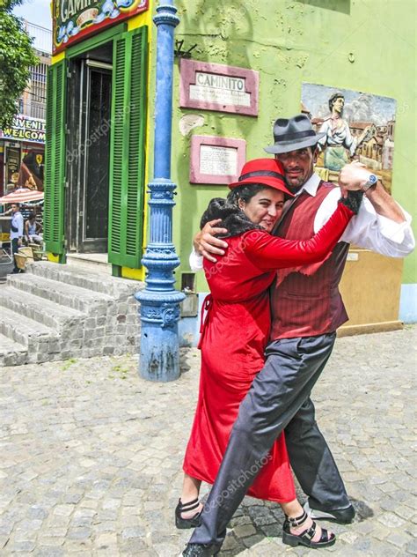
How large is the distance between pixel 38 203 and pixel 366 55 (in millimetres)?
16878

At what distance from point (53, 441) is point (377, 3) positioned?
7.26 m

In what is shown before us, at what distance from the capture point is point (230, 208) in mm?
2791

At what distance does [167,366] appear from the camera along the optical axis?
19.3ft

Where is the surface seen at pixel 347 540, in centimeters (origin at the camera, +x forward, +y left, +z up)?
(306, -70, -131)

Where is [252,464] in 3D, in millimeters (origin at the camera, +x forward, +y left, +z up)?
(2721, -198, -829)

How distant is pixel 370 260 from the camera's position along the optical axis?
8328mm

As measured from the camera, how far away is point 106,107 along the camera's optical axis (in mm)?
9359

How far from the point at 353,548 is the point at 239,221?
169cm

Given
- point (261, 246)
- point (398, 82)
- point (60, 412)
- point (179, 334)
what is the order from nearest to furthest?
1. point (261, 246)
2. point (60, 412)
3. point (179, 334)
4. point (398, 82)

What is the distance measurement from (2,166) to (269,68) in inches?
778

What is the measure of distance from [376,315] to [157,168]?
4184 millimetres

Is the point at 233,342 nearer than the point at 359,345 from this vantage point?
Yes

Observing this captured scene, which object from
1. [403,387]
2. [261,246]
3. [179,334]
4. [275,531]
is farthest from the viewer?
[179,334]

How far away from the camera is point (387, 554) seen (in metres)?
2.95

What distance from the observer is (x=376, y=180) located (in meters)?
2.43

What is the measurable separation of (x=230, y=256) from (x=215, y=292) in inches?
8.1

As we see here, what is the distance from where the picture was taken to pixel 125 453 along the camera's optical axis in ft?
13.5

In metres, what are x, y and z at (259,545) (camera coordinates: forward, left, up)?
(3.00, -0.25, -1.31)

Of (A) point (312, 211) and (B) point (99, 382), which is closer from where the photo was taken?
(A) point (312, 211)

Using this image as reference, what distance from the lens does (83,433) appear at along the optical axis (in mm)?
4473

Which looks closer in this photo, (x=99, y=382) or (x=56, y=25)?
(x=99, y=382)

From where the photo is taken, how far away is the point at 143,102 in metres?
7.01
